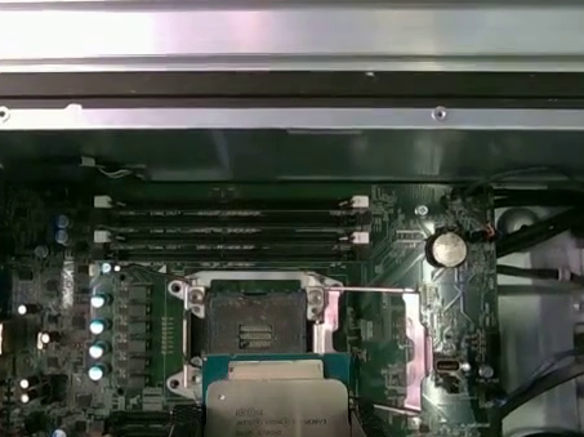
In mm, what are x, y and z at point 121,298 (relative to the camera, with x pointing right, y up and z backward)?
(-101, -47, -294)

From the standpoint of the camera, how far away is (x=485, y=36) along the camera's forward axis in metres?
0.349

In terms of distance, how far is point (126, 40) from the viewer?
1.086 feet

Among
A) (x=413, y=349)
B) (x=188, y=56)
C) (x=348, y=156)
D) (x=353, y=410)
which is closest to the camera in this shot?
(x=353, y=410)

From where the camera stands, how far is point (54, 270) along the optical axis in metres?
0.294

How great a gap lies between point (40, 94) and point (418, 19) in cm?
26.8

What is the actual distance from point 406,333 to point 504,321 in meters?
0.067

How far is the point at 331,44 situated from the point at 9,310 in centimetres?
26.2

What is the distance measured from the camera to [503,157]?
25.9 centimetres

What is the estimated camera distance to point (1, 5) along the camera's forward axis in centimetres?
32.6

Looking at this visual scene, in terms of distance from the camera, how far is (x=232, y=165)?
27.0 cm

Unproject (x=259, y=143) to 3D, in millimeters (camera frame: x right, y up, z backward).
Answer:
(-14, 33, -225)

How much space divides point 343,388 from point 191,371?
0.158 meters

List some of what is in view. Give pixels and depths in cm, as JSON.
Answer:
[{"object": "cpu cover", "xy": [393, 344], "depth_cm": 30.5}]

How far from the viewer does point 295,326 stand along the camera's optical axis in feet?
0.974

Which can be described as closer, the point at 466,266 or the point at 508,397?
the point at 508,397

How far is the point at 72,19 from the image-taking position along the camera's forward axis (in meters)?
0.329

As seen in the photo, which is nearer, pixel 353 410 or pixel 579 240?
pixel 353 410
